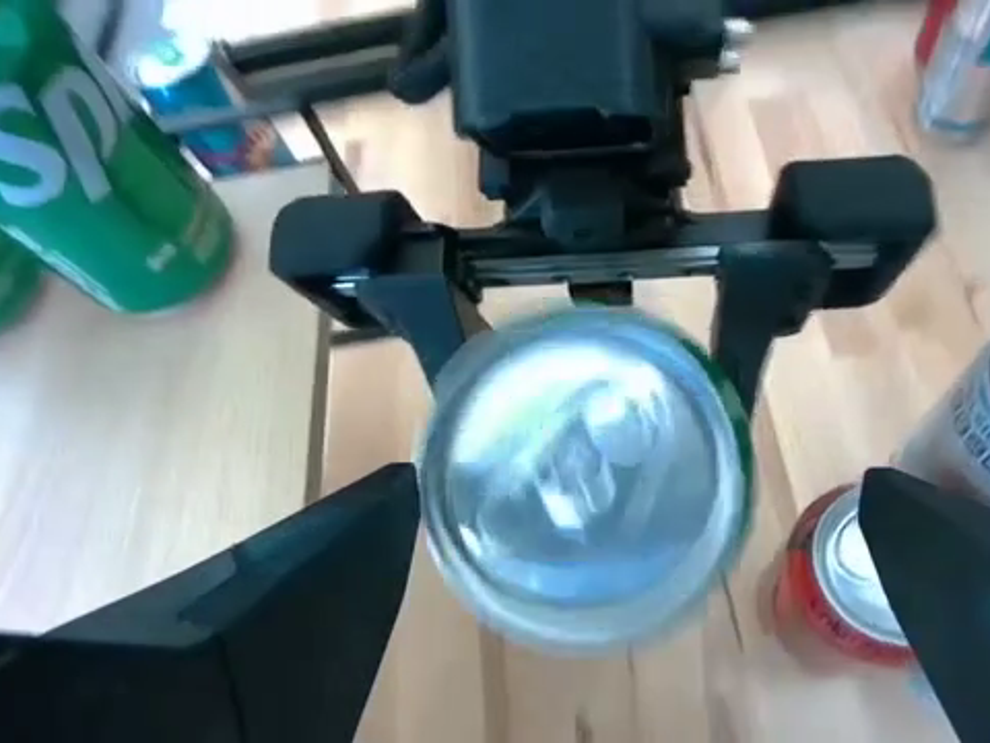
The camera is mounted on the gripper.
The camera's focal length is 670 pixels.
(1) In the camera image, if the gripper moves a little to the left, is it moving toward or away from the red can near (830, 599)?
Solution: Away from.
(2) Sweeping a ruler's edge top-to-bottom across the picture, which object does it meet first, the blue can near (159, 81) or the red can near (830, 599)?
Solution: The blue can.
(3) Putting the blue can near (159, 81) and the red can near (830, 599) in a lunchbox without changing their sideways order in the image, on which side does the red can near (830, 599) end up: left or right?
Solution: Right.
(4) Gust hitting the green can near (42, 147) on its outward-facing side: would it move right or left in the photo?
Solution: Right.
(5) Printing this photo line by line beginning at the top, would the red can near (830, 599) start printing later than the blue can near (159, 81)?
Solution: Yes.
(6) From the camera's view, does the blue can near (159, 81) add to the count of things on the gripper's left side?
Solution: Yes.
